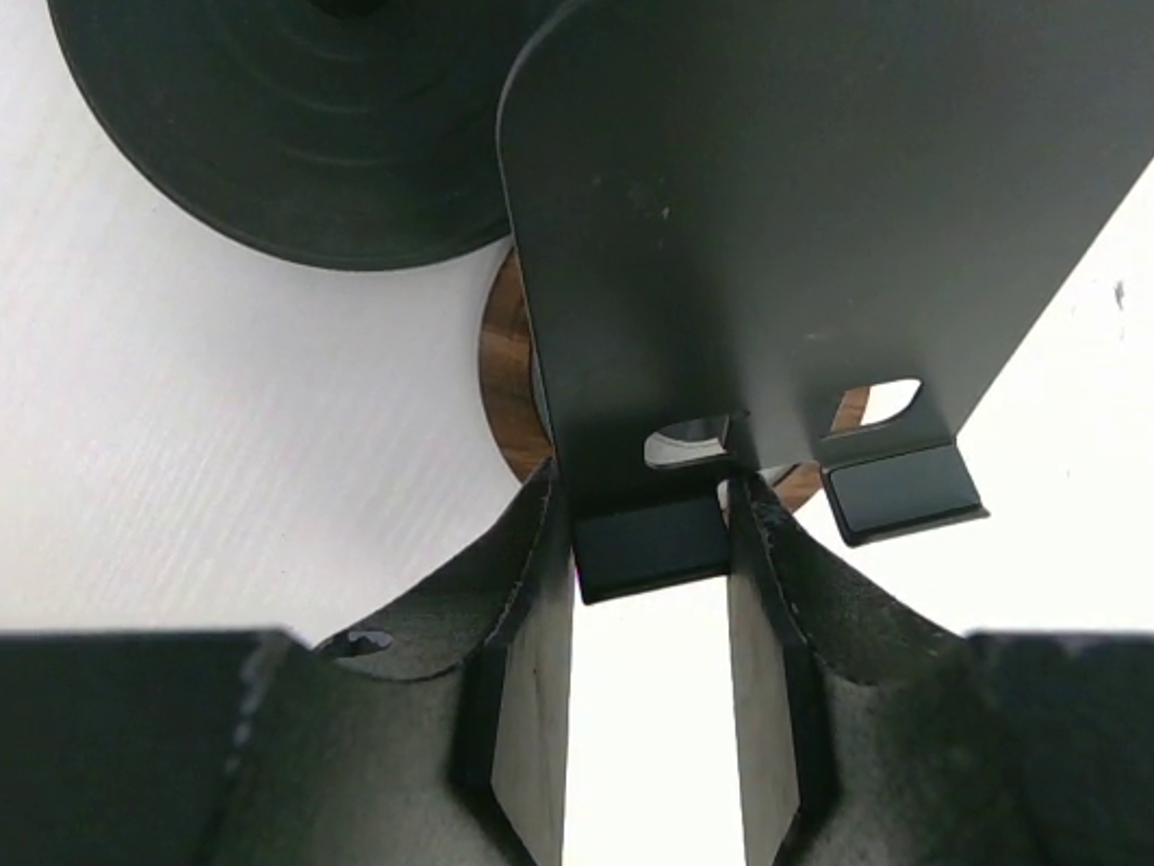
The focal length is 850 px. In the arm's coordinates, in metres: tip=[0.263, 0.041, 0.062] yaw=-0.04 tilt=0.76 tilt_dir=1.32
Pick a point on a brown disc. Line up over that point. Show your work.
Brown disc: at (502, 370)
Going straight down, the gripper lands at: (656, 480)
Gap right in the image ~ -0.026 m
Gap up in the image ~ 0.014 m
Image right, in the arm's axes = (cos(yaw), sin(yaw)) = (cos(-0.04), sin(-0.04)) = (0.999, -0.040)
Image up, in the arm's axes = (-sin(yaw), cos(yaw)) = (0.040, 0.999)
Move = gap right * image right + gap up * image up = -0.026 * (0.999, -0.040) + 0.014 * (0.040, 0.999) = (-0.025, 0.015) m
Target = tip + move = (0.263, 0.041) + (-0.025, 0.015) = (0.238, 0.056) m
Distance to move = sqrt((-0.025)**2 + 0.015**2) = 0.029 m
Lined up to begin with (within 0.02 m)? 0.029 >= 0.02, so no
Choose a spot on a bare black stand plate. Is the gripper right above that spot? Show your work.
Bare black stand plate: at (879, 174)
Going straight down, the gripper lands at: (656, 480)
Gap right in the image ~ 0.011 m
Gap up in the image ~ 0.046 m
Image right, in the arm's axes = (cos(yaw), sin(yaw)) = (cos(-0.04), sin(-0.04)) = (0.999, -0.040)
Image up, in the arm's axes = (-sin(yaw), cos(yaw)) = (0.040, 0.999)
Move = gap right * image right + gap up * image up = 0.011 * (0.999, -0.040) + 0.046 * (0.040, 0.999) = (0.013, 0.046) m
Target = tip + move = (0.263, 0.041) + (0.013, 0.046) = (0.276, 0.087) m
Distance to move = sqrt(0.013**2 + 0.046**2) = 0.048 m
Lined up (within 0.02 m)? 0.048 >= 0.02, so no
